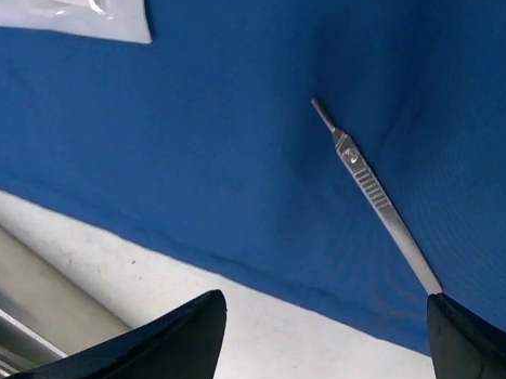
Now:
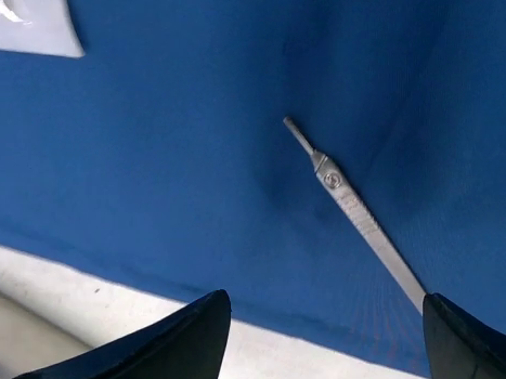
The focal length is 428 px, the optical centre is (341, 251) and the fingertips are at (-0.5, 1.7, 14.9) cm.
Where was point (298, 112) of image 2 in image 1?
[324, 93]
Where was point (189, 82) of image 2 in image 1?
[234, 67]
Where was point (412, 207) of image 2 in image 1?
[419, 182]
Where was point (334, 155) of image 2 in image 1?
[352, 133]
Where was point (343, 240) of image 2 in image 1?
[358, 213]
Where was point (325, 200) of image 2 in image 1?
[344, 175]
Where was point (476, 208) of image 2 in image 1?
[476, 185]
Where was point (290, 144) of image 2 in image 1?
[315, 122]
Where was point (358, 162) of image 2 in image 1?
[372, 140]
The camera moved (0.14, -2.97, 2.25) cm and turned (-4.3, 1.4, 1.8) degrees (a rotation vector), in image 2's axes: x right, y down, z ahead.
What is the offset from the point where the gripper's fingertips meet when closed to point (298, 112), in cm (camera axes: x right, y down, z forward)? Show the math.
Same point in image 1: (324, 93)
Lens distortion: small
Without the rotation = (324, 93) rotated by (4.3, -1.4, -1.8) degrees = (307, 56)
Parallax in y = 56 - 112 = -56 px
Pixels from centre = 56 - 251 = -195 px
Depth = (focal length * move down - pixels from centre * move ahead) / parallax = (428 * (-2.97) - (-195) * 2.25) / (-56) = (-1271.16 - (-438.75)) / (-56) = -832.41 / (-56) = 14.9 cm
Right of the camera = (x - centre x) * depth / focal length = (298 - 341) * 14.9 / 428 = -1.5 cm
Down from the camera = (y - centre y) * depth / focal length = (112 - 251) * 14.9 / 428 = -4.8 cm
Offset = (right, down, depth) - fingertips = (-1.5, -4.8, 14.9) - (-0.5, 1.7, 14.9) = (-1.0, -6.5, 0.0) cm
Would the fingertips close on that exact spot? no
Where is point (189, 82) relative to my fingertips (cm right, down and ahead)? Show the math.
Same point in image 1: (234, 67)
Lens distortion: small
Without the rotation = (234, 67) rotated by (4.3, -1.4, -1.8) degrees = (212, 30)
Parallax in y = 30 - 82 = -52 px
Pixels from centre = 30 - 251 = -221 px
Depth = (focal length * move down - pixels from centre * move ahead) / parallax = (428 * (-2.97) - (-221) * 2.25) / (-52) = (-1271.16 - (-497.25)) / (-52) = -773.91 / (-52) = 14.9 cm
Right of the camera ≈ -5.4 cm
Down from the camera ≈ -6.0 cm
Offset = (right, down, depth) - fingertips = (-5.4, -6.0, 14.9) - (-0.5, 1.7, 14.9) = (-4.9, -7.7, 0.0) cm
Would the fingertips close on that exact spot? no
